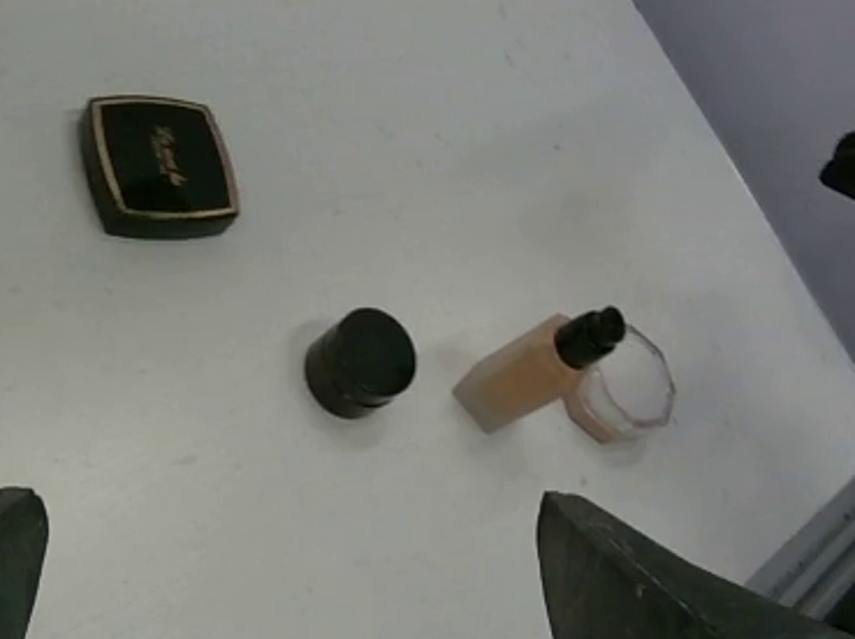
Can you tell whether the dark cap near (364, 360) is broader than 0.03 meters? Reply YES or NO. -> YES.
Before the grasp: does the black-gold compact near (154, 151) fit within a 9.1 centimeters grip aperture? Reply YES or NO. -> YES.
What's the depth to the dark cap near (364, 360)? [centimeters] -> 42.0
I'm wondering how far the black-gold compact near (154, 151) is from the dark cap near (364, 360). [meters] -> 0.136
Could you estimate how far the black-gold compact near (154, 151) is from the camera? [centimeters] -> 41.8
